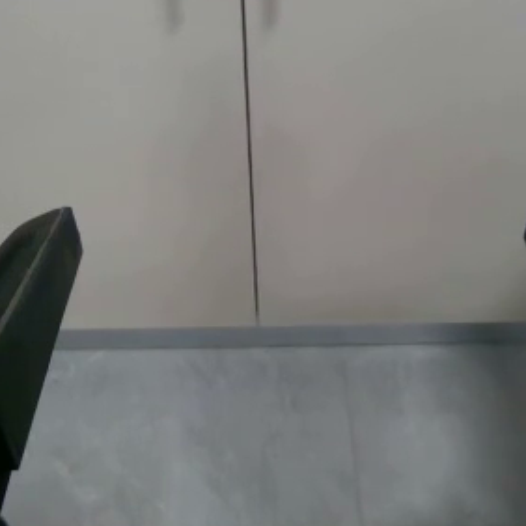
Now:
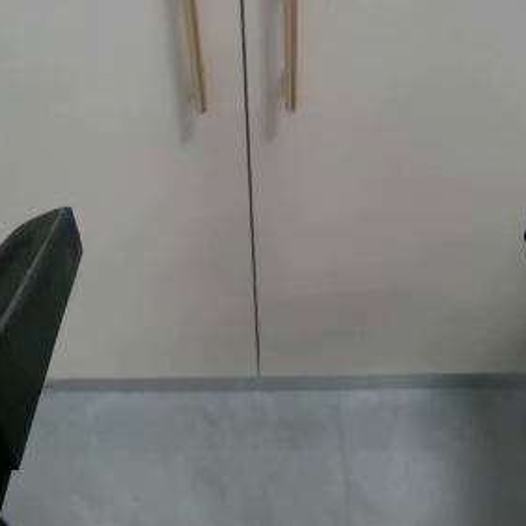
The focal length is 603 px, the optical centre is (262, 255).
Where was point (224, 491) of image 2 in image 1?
[220, 452]
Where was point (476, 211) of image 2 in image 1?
[501, 122]
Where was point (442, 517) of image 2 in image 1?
[461, 479]
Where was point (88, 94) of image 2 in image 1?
out of view
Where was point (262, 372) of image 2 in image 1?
[261, 322]
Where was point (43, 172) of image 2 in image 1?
[11, 72]
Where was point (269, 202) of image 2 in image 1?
[268, 110]
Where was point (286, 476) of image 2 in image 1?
[287, 436]
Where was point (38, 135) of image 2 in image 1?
[3, 24]
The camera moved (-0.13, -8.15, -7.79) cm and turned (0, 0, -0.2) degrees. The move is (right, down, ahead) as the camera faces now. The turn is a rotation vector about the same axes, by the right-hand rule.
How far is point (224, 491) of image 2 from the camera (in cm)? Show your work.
Match in image 1: (220, 452)
Lens distortion: small
Without the rotation = (220, 452) rotated by (0, 0, 0.2) degrees = (219, 452)
Disparity in y = 452 - 491 = -39 px
Pixels from centre = 452 - 255 = 197 px
Depth = (focal length · move down - pixels from centre · move ahead) / disparity = (603 · (-8.15) - 197 · (-7.79)) / (-39) = (-4914.45 - (-1534.63)) / (-39) = -3379.82 / (-39) = 86.7 cm
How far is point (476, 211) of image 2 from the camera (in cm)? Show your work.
Match in image 1: (501, 122)
Lens distortion: small
Without the rotation = (501, 122) rotated by (0, 0, 0.2) degrees = (501, 123)
Disparity in y = 123 - 211 = -88 px
Pixels from centre = 123 - 255 = -132 px
Depth = (focal length · move down - pixels from centre · move ahead) / disparity = (603 · (-8.15) - (-132) · (-7.79)) / (-88) = (-4914.45 - 1028.28) / (-88) = -5942.73 / (-88) = 67.5 cm
